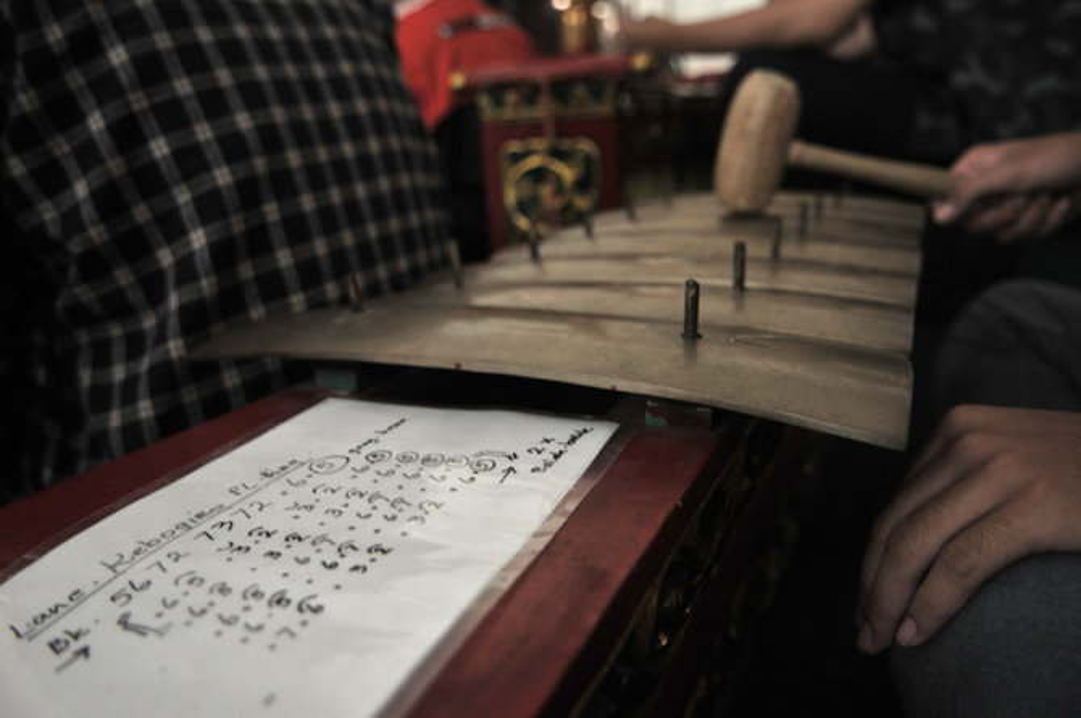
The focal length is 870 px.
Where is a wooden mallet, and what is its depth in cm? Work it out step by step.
Location: (780, 149)
Edges: (723, 133), (951, 186)
Apparent span = sqrt((951 - 723)**2 + (186 - 133)**2) = 234 px
True span ~ 16.6 cm
Depth = focal length * true span / apparent span = 870 * 16.6 / 234 = 61.7 cm
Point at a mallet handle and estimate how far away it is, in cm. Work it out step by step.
Location: (873, 170)
Edges: (789, 152), (952, 186)
Apparent span = sqrt((952 - 789)**2 + (186 - 152)**2) = 167 px
True span ~ 12.8 cm
Depth = focal length * true span / apparent span = 870 * 12.8 / 167 = 66.7 cm
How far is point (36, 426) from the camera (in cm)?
51.9
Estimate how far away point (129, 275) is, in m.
0.482
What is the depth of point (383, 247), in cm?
59.9
